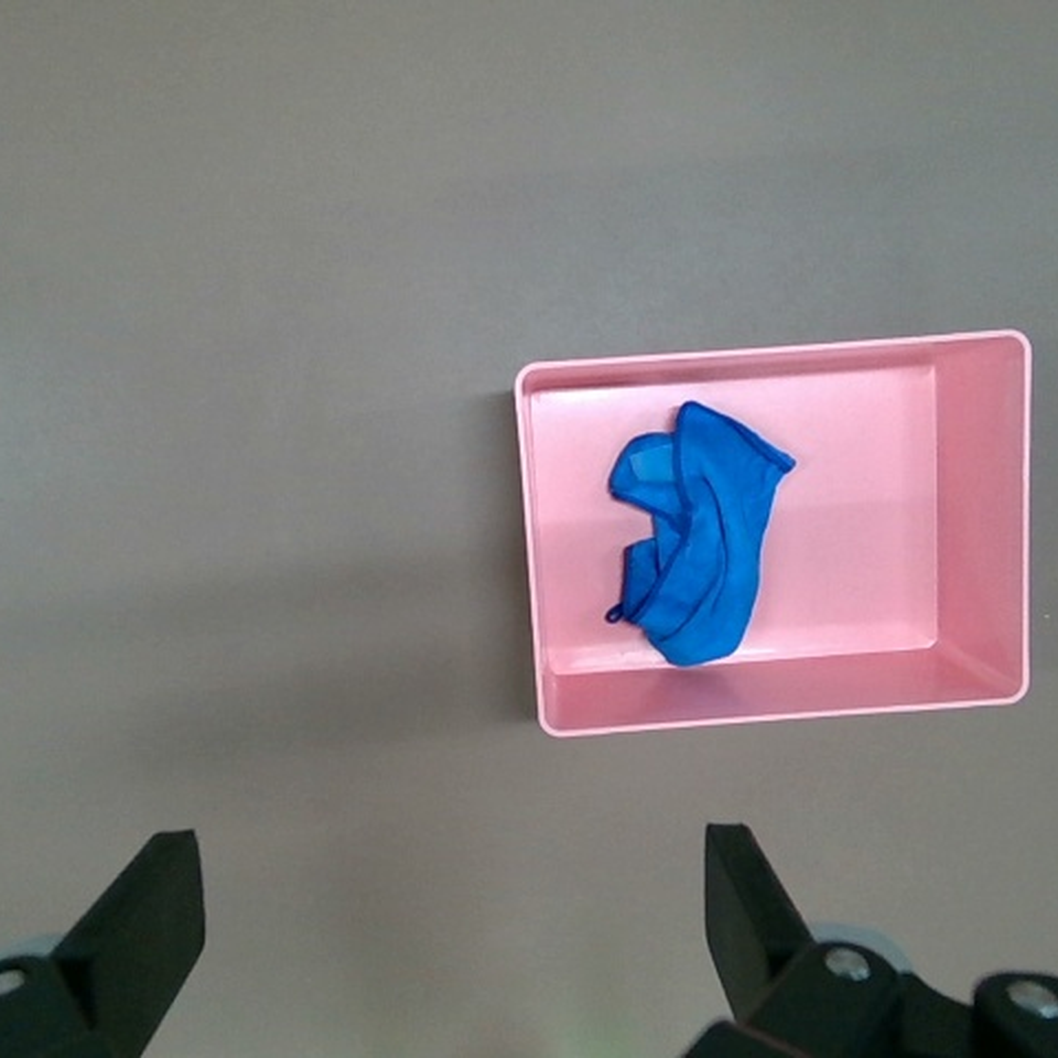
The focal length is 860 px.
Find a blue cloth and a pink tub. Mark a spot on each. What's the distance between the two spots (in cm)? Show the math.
Blue cloth: pixel (695, 543), depth ≈ 61.1 cm
Pink tub: pixel (979, 519), depth ≈ 58.6 cm
Difference across the image ≈ 19.3 cm
Depth difference = 61.1 - 58.6 = 2.5 cm
Total distance = √(difference across the image² + depth difference²) = √(19.3² + 2.5²) = 19.5 cm
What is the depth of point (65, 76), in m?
0.60
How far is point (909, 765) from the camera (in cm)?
66.4
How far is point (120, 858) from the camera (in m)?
0.68
